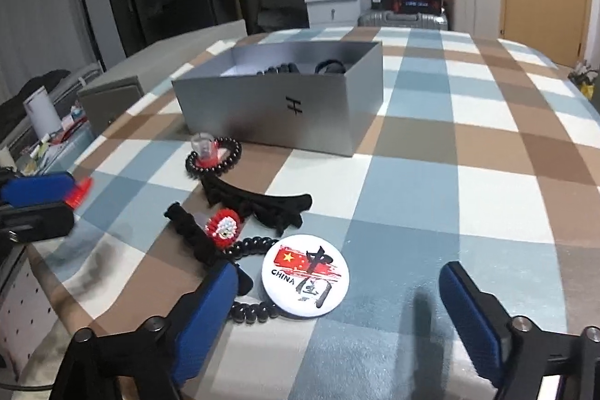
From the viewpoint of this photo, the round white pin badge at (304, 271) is 13.0cm away.
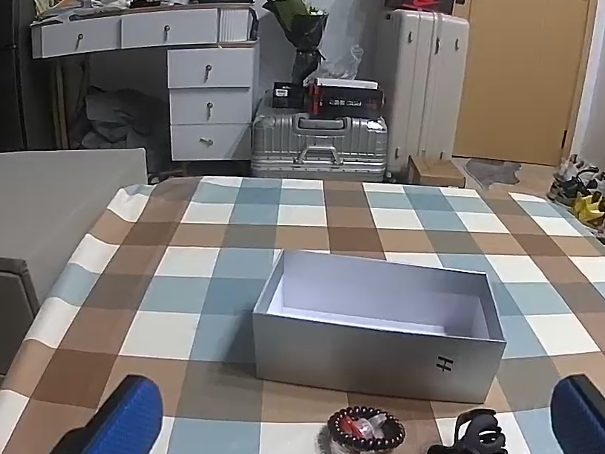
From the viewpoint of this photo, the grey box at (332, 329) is 31.2cm away.
